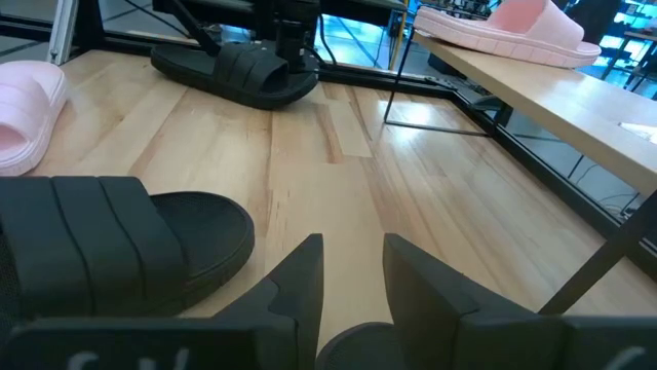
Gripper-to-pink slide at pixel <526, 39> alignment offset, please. To line the gripper up with the pink slide at pixel <526, 39>, it should move 21.9cm to the right and 8.1cm up.
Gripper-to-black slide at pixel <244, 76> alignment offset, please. To line the gripper up with the black slide at pixel <244, 76>, it should move 13.2cm to the left and 3.6cm up.
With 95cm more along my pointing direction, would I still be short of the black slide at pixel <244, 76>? No.
